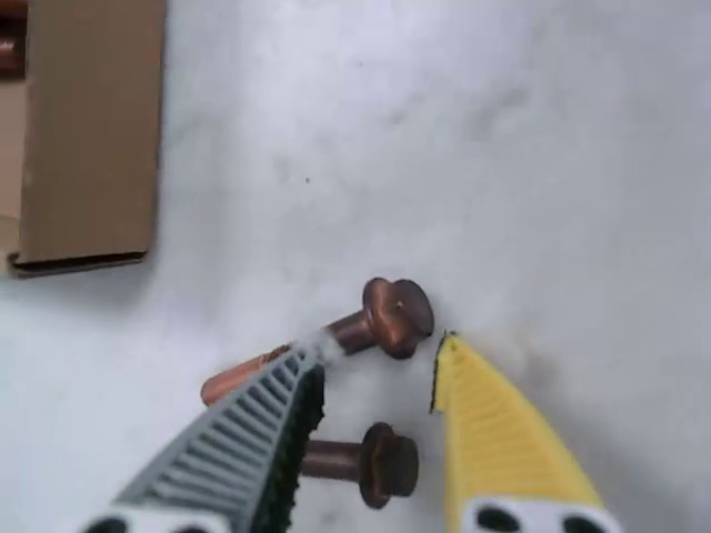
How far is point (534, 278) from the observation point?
11.9cm

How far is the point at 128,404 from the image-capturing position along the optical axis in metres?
0.176

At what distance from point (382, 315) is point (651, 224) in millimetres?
62

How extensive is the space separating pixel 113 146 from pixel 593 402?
5.45 inches

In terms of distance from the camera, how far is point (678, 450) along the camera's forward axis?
11.2 centimetres

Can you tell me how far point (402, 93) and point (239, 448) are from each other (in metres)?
0.090

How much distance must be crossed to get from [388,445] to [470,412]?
3.6 centimetres

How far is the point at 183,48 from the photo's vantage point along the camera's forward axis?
14.8 centimetres

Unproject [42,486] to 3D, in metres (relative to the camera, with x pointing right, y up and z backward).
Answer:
(-0.129, -0.090, -0.206)

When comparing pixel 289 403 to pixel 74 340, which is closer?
pixel 289 403

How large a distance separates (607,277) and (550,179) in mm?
25

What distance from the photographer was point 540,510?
0.247ft

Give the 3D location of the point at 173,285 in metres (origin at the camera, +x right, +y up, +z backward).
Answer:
(-0.059, -0.006, -0.162)

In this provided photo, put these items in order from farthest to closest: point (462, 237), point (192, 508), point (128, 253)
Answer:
point (128, 253) > point (462, 237) > point (192, 508)

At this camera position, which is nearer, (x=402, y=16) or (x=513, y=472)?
(x=513, y=472)

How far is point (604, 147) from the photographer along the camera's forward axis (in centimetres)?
11.1

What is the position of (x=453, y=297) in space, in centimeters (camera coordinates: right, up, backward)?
(2.5, -0.7, -12.7)

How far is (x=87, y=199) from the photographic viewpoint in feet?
0.431

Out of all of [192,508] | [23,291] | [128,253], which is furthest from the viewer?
[23,291]

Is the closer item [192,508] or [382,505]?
[192,508]

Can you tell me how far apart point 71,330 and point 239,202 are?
87 mm

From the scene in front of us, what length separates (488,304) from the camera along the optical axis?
0.124m

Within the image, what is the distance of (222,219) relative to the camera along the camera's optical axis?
151mm
